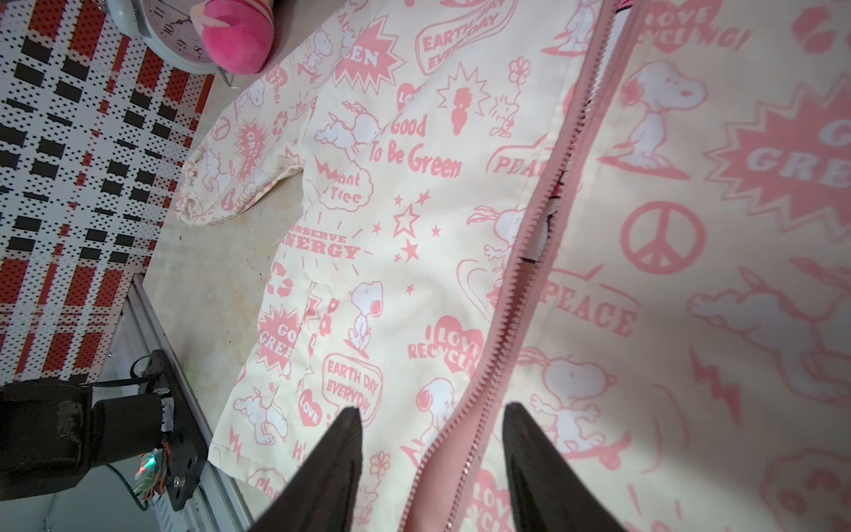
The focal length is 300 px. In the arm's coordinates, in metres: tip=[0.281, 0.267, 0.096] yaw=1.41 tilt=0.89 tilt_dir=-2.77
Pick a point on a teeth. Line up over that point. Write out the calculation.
Teeth: at (501, 322)
Where the gripper would land: (505, 399)
Offset right in the image ~ 0.001 m
Offset up in the image ~ 0.037 m
Image right, in the arm's axes = (cos(yaw), sin(yaw)) = (cos(1.41), sin(1.41)) = (0.160, 0.987)
Image up, in the arm's axes = (-sin(yaw), cos(yaw)) = (-0.987, 0.160)
Move = offset right * image right + offset up * image up = 0.001 * (0.160, 0.987) + 0.037 * (-0.987, 0.160) = (-0.036, 0.007) m
Goal = tip + move = (0.281, 0.267) + (-0.036, 0.007) = (0.245, 0.274) m
Length of the move = sqrt((-0.036)**2 + 0.007**2) = 0.037 m
Lined up before moving (within 0.02 m)? 0.037 >= 0.02, so no
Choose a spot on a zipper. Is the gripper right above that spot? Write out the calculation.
Zipper: at (519, 259)
Where the gripper would land: (505, 399)
Offset right in the image ~ 0.014 m
Offset up in the image ~ 0.067 m
Image right, in the arm's axes = (cos(yaw), sin(yaw)) = (cos(1.41), sin(1.41)) = (0.160, 0.987)
Image up, in the arm's axes = (-sin(yaw), cos(yaw)) = (-0.987, 0.160)
Move = offset right * image right + offset up * image up = 0.014 * (0.160, 0.987) + 0.067 * (-0.987, 0.160) = (-0.064, 0.025) m
Goal = tip + move = (0.281, 0.267) + (-0.064, 0.025) = (0.217, 0.292) m
Length of the move = sqrt((-0.064)**2 + 0.025**2) = 0.069 m
Lined up (within 0.02 m)? 0.069 >= 0.02, so no
